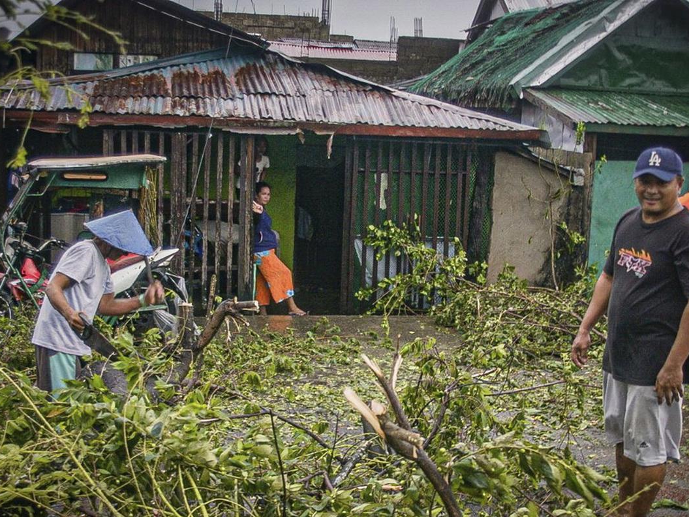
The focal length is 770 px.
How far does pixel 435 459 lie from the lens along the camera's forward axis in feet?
10.3

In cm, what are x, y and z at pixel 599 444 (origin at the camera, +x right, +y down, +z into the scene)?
(190, 139, 574)

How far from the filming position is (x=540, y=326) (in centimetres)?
808

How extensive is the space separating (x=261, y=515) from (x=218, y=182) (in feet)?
23.7

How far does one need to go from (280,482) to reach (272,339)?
17.9ft

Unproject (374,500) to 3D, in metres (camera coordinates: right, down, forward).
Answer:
(0.12, 1.00, 3.18)

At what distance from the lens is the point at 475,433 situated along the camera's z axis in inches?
155

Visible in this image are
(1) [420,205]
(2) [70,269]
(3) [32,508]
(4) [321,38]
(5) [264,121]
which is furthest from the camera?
(4) [321,38]

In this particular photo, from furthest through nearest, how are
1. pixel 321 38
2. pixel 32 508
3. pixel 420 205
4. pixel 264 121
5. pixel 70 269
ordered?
pixel 321 38 > pixel 420 205 > pixel 264 121 > pixel 70 269 > pixel 32 508

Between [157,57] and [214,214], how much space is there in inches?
162

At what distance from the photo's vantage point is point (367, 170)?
422 inches

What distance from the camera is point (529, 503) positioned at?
300cm

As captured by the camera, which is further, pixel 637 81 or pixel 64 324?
pixel 637 81

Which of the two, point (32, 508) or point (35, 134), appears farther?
point (35, 134)

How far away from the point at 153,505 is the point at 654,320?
2.53 meters

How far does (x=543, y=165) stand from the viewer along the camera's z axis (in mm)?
11069

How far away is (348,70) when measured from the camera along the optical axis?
22018 millimetres

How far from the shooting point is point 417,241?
1087cm

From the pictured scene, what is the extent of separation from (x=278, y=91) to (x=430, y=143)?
226 cm

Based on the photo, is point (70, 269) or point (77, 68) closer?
point (70, 269)

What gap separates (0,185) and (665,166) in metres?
8.60

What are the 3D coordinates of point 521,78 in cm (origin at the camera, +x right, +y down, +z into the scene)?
(268, -273, 1164)

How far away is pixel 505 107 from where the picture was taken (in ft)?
40.6
